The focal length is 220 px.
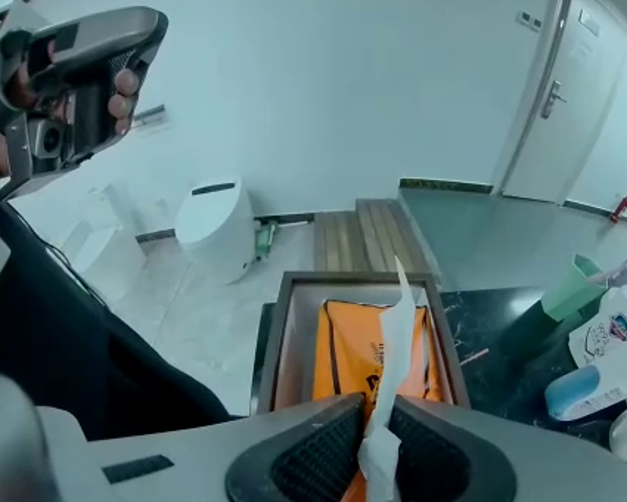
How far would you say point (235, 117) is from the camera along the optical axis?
1.427m

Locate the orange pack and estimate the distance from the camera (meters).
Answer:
(344, 350), 0.122 meters

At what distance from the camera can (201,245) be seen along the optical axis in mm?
1219

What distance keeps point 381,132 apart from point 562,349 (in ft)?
5.273

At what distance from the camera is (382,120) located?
1.388 m

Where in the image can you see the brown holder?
[273,350]

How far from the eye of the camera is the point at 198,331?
1.287 metres

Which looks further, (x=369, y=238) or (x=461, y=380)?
(x=369, y=238)

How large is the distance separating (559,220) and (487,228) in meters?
1.063

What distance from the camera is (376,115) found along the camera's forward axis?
4.509 feet

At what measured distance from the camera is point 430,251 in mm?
1190

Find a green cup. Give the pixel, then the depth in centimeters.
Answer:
(574, 293), 15.7 centimeters

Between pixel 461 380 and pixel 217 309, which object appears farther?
pixel 217 309

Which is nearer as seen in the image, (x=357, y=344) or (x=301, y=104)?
(x=357, y=344)

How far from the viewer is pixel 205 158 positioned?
1.610 meters

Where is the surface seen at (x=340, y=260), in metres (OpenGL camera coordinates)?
(0.176, -0.063, -1.506)

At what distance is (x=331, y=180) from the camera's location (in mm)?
1715

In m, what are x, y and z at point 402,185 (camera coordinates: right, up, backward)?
(0.682, 0.547, -1.685)

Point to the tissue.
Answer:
(384,421)

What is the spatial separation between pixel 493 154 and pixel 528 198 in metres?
0.695

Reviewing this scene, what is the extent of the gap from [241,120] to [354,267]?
1.235 meters
